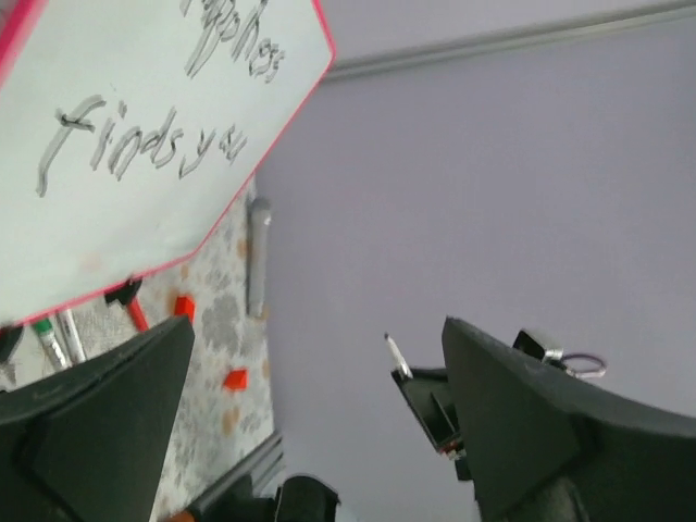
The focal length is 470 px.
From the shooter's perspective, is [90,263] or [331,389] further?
[331,389]

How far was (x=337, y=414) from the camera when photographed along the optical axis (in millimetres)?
925

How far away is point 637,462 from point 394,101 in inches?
39.63

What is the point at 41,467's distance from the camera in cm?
6.8

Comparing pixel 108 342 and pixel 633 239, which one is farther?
pixel 633 239

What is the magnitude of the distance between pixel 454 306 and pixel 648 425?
0.882m

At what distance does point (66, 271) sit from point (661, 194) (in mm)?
993

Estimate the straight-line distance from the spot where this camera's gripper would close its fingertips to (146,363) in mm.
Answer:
55

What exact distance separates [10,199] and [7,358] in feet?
0.450

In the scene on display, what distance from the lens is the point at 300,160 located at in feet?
3.288

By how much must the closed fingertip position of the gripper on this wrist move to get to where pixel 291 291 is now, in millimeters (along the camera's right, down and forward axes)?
(-106, 44, 817)

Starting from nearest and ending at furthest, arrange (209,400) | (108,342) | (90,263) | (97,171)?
1. (97,171)
2. (90,263)
3. (108,342)
4. (209,400)

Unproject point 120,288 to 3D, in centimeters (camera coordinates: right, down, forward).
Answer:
(-21.0, 2.5, 41.8)

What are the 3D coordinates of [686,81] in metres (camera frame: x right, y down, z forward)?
(0.635, -0.338, 0.913)

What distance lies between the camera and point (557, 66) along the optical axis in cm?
95.4

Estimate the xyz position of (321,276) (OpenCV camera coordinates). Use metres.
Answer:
(-0.056, 0.032, 0.964)

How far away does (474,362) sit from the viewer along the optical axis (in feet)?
0.388

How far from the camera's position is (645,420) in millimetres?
69

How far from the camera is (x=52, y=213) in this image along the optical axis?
240 millimetres

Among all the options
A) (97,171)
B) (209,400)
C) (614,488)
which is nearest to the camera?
(614,488)

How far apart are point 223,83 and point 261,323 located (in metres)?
0.617

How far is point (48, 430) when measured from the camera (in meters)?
0.069

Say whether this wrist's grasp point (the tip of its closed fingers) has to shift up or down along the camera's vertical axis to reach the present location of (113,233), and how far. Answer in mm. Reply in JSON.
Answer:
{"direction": "up", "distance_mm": 40}

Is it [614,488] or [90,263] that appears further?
[90,263]

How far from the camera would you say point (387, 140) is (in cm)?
98.6

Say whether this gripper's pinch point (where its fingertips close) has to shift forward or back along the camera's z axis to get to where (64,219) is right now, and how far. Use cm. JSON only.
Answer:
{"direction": "forward", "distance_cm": 10.4}

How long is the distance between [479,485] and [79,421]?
0.300 ft
